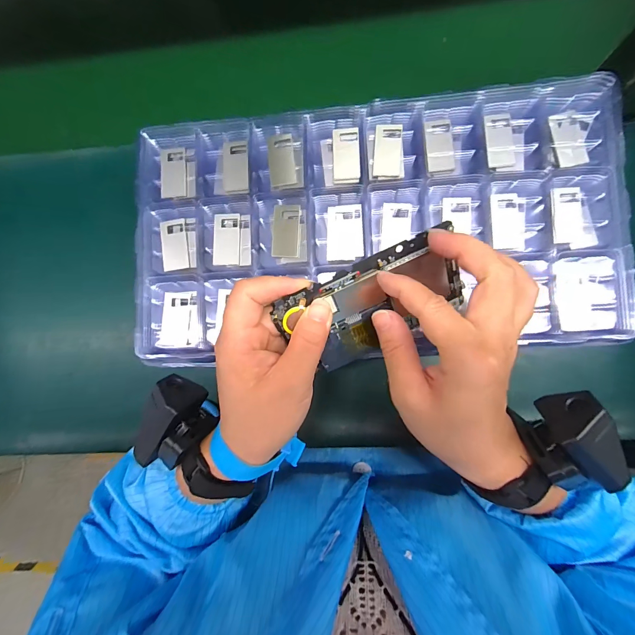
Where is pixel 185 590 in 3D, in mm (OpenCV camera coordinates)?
(-84, 175, 214)

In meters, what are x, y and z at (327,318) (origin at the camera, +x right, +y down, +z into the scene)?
(0.007, 0.001, 0.208)

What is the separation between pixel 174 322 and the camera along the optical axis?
11.26 inches

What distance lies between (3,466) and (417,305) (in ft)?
5.135

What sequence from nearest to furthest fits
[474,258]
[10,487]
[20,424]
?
[474,258] < [20,424] < [10,487]

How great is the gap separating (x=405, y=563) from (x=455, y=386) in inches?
4.68

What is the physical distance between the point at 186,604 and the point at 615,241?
391mm

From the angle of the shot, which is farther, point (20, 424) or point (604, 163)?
point (20, 424)

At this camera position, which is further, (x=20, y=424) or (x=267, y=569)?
(x=20, y=424)

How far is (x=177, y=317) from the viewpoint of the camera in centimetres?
28.7

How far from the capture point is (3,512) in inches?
45.91

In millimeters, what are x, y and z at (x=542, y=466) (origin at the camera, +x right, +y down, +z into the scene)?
(135, 89, 193)

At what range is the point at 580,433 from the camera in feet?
0.574

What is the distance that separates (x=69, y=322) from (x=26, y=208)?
0.449 ft

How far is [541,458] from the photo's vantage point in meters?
0.194

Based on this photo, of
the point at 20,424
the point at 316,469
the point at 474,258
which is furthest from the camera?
the point at 20,424

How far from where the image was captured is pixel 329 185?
0.282 m

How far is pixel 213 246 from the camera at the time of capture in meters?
0.286

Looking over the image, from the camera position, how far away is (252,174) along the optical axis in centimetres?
28.7

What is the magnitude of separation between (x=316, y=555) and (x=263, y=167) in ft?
0.962

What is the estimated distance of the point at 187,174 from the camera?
11.66 inches

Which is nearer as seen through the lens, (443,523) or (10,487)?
(443,523)

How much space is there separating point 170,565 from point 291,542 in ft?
0.319
